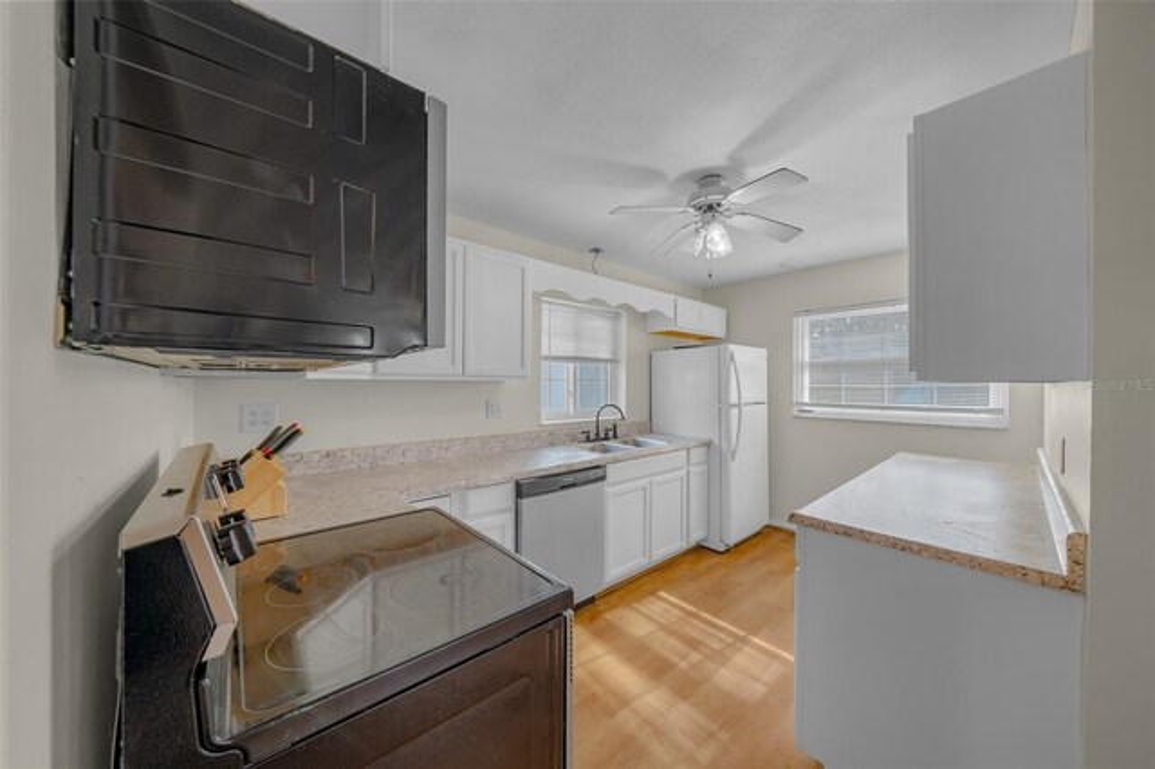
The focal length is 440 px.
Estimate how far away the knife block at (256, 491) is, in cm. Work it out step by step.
Edges: (257, 453), (257, 520)
Physical size ≈ 20.7 cm
Size in the image = 520 − 453 = 67 px
Depth = focal length × physical size ÷ size in the image = 440 × 20.7 ÷ 67 = 135.9 cm
